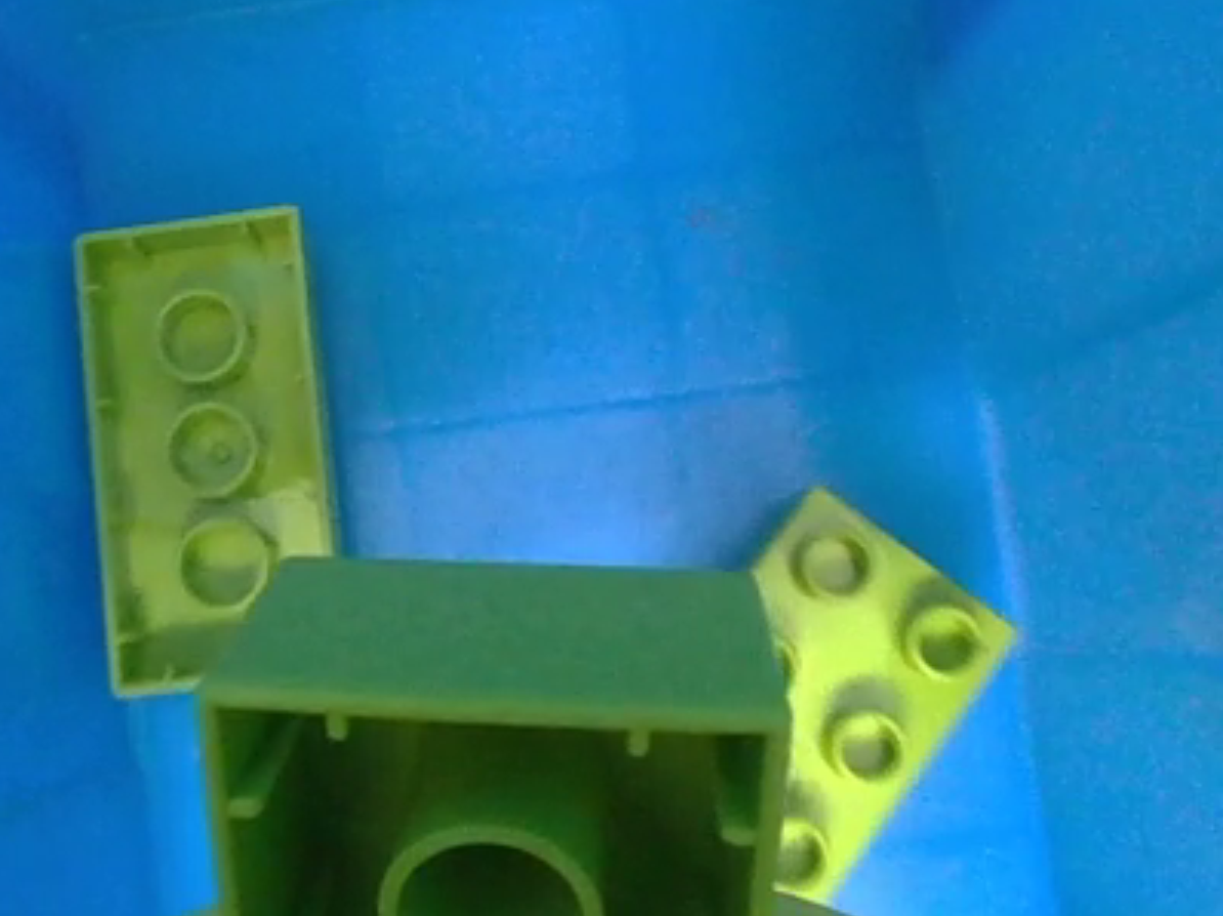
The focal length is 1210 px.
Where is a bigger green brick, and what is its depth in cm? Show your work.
Pixel: (499, 776)
Endpoints: (225, 897), (769, 897)
Apparent size = 769 - 225 = 544 px
Real size ~ 3.0 cm
Distance = focal length * real size / apparent size = 1210 * 3.0 / 544 = 6.7 cm
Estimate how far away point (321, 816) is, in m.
0.08
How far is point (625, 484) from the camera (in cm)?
17.4
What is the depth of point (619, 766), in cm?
7.8
